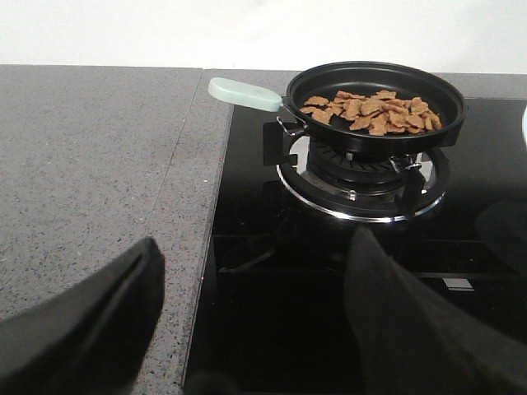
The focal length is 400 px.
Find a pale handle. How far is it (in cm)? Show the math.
Pixel: (229, 90)
Edges: (208, 86), (282, 103)
Apparent size = sqrt((282 - 208)^2 + (103 - 86)^2) = 76 px
True size ≈ 6.4 cm
Distance = focal length * true size / apparent size = 400 * 6.4 / 76 = 33.7 cm
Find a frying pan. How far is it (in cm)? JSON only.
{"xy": [356, 77], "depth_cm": 45.6}
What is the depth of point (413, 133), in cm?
36.3
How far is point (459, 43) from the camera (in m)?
0.63
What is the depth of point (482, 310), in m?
0.30
